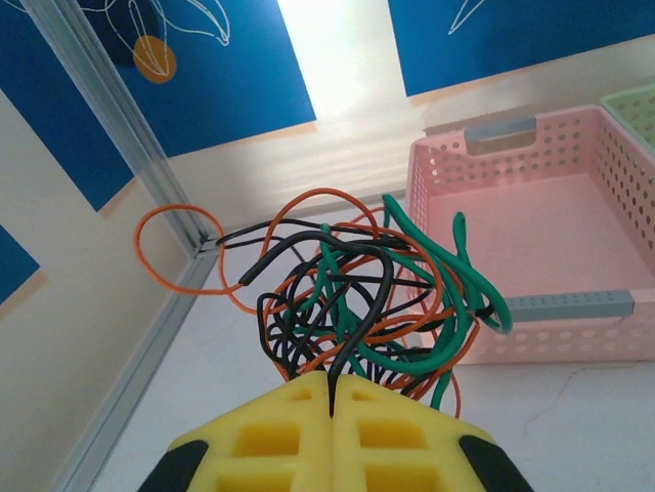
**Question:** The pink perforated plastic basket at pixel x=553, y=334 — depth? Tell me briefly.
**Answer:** About 0.286 m from the camera.

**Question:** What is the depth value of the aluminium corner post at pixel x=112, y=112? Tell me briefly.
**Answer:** About 0.556 m.

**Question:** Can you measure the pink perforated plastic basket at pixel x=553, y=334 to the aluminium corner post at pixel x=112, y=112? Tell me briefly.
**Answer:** Best guess: 0.591 m.

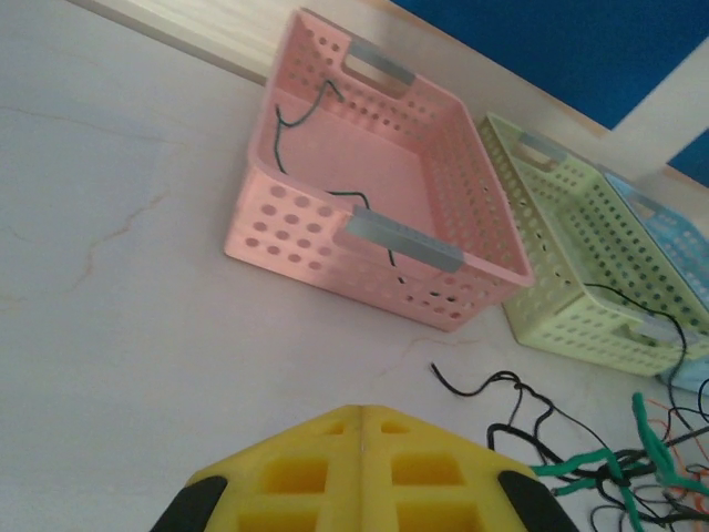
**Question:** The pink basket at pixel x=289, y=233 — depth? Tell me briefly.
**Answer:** About 0.268 m from the camera.

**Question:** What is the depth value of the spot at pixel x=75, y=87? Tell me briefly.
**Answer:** About 0.328 m.

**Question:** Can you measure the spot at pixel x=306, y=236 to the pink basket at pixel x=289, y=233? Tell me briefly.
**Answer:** Best guess: 0.010 m.

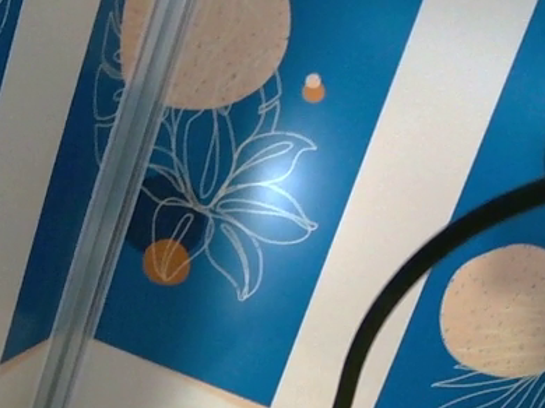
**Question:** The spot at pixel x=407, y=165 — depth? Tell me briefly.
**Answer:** About 0.651 m from the camera.

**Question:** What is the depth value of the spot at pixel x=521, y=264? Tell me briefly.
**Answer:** About 0.636 m.

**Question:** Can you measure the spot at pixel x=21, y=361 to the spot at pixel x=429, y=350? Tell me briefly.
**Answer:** Best guess: 0.481 m.

